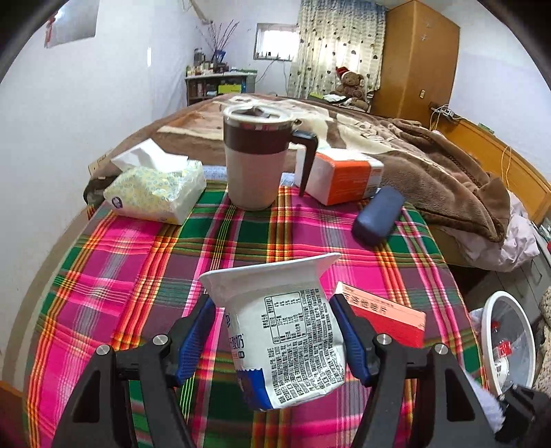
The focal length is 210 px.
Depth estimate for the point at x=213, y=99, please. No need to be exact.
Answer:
Roughly 115cm
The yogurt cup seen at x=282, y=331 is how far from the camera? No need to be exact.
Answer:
Roughly 8cm
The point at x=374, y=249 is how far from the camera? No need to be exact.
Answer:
Roughly 26cm
